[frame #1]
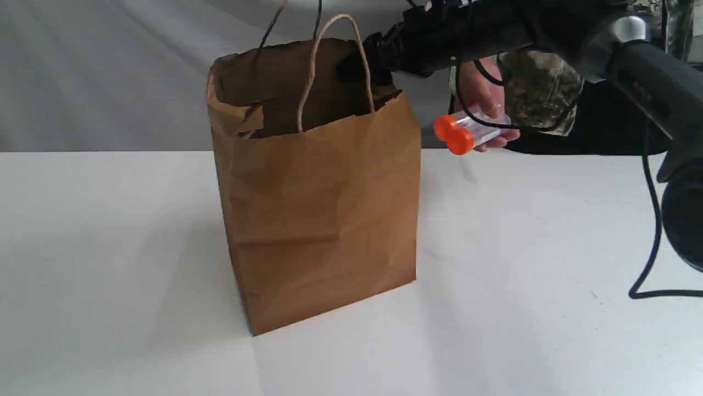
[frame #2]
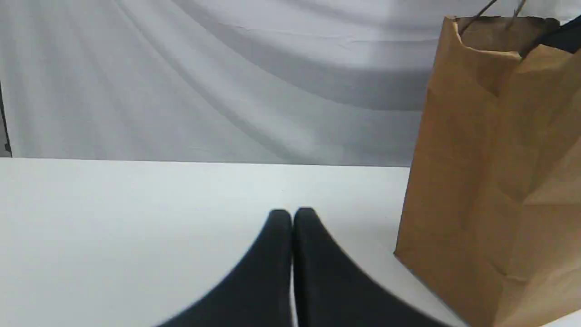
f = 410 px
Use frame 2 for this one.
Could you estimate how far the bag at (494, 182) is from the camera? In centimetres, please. 32.5 centimeters
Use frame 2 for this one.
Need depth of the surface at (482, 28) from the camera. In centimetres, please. 45.4 centimeters
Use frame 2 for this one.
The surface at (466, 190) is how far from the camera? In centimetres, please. 35.3 centimeters
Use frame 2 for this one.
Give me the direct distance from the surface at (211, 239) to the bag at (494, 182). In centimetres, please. 30.3 centimeters
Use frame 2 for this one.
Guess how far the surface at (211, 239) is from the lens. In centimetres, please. 47.5 centimeters
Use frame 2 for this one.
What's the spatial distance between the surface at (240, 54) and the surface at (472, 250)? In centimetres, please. 94.1 centimeters
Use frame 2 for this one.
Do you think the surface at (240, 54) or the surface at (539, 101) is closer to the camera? The surface at (539, 101)
